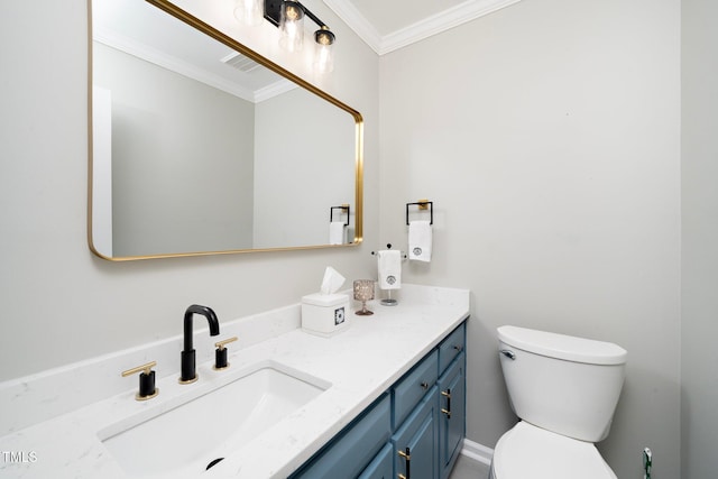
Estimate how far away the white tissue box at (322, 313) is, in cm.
115.9
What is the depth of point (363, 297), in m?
1.460
